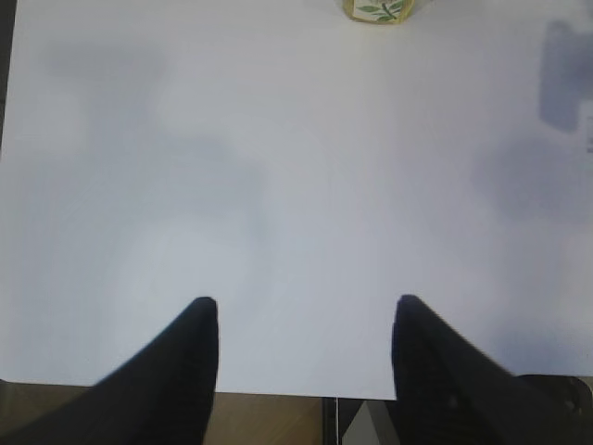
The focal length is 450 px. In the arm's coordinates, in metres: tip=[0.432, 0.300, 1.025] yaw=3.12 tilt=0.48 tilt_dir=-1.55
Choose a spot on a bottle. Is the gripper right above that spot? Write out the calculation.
Bottle: pixel (392, 16)
Where the gripper would land: (307, 280)
Gap right in the picture ≈ 0.069 m
Gap up in the picture ≈ 0.219 m
Picture right, in the arm's axes = (cos(yaw), sin(yaw)) = (cos(3.12), sin(3.12)) = (-1.000, 0.022)
Picture up, in the arm's axes = (-sin(yaw), cos(yaw)) = (-0.022, -1.000)
Move = gap right * picture right + gap up * picture up = 0.069 * (-1.000, 0.022) + 0.219 * (-0.022, -1.000) = (-0.074, -0.217) m
Target = tip + move = (0.432, 0.300) + (-0.074, -0.217) = (0.358, 0.083) m
Length of the move = sqrt((-0.074)^2 + (-0.217)^2) = 0.229 m
Lined up (within 0.02 m)? 0.229 >= 0.02, so no
